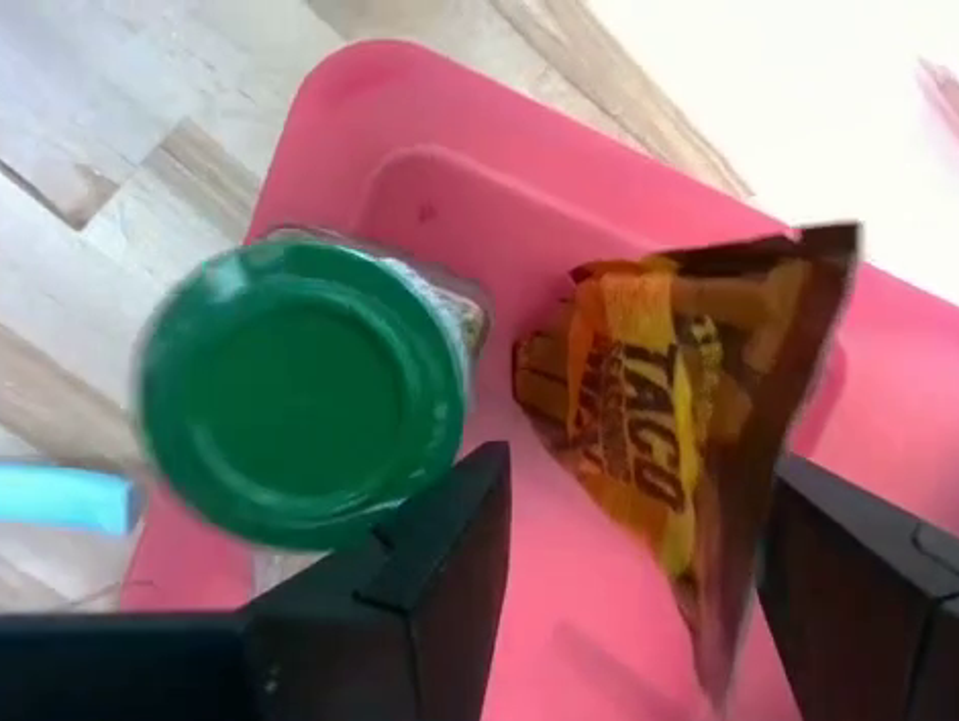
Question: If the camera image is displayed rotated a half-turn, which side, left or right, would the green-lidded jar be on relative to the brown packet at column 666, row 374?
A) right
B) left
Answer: A

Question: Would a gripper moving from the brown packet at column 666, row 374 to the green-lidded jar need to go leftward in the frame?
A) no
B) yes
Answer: B

